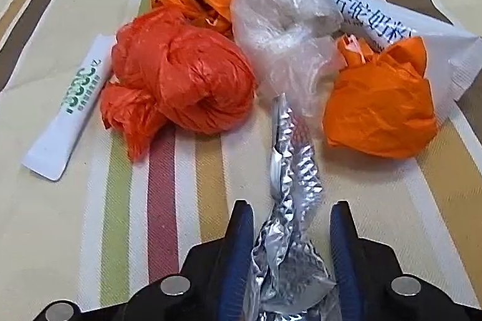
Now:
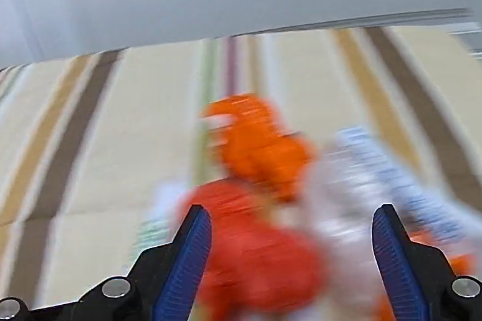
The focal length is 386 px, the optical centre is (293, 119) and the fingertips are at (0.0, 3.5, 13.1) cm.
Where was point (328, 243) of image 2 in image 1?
[266, 49]
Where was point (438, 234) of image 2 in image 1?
[388, 36]
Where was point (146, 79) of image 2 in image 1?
out of view
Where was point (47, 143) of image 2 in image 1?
out of view
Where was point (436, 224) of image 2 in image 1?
[384, 25]
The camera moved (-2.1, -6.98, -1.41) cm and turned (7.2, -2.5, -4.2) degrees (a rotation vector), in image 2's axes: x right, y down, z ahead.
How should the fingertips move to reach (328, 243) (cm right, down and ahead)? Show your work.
Same point in image 1: (266, 49)
Lens distortion: small
Without the rotation = (266, 49) rotated by (-7.2, 2.5, 4.2) degrees = (287, 97)
Disparity in y = 97 - 243 = -146 px
Pixels from centre = 97 - 119 = -22 px
Depth = (focal length · move down - pixels from centre · move ahead) / disparity = (386 · (-6.98) - (-22) · (-1.41)) / (-146) = (-2694.28 - 31.02) / (-146) = -2725.3 / (-146) = 18.7 cm
Right of the camera ≈ 1.8 cm
Down from the camera ≈ 6.2 cm
Offset = (right, down, depth) - fingertips = (1.8, 6.2, 18.7) - (0.0, 3.5, 13.1) = (1.8, 2.7, 5.6) cm
Would closing now pinch that exact spot? no
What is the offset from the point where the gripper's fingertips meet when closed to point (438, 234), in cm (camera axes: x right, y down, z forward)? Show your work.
Same point in image 1: (388, 36)
Lens distortion: too large to triangulate
Estimated depth ≈ 17.6 cm
Right of the camera ≈ 7.2 cm
Down from the camera ≈ 5.7 cm
Offset = (right, down, depth) - fingertips = (7.2, 5.7, 17.6) - (0.0, 3.5, 13.1) = (7.2, 2.2, 4.5) cm
Would closing now pinch that exact spot? no
